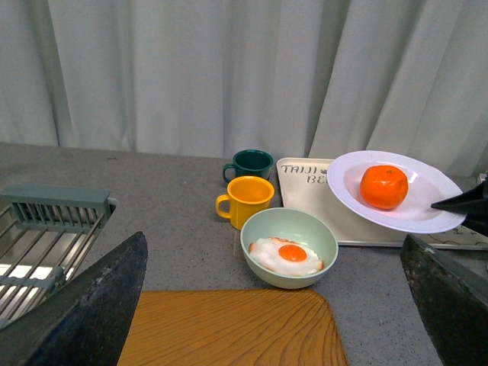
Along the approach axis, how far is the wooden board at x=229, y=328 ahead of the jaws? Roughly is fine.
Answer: 6 in
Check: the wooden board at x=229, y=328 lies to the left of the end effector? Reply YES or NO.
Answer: YES
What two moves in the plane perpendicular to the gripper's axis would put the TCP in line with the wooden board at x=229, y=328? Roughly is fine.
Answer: 1 in to the left; 10 in down
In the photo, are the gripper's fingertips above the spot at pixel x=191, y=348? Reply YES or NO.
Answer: YES
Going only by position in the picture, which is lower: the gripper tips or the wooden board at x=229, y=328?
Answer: the wooden board at x=229, y=328
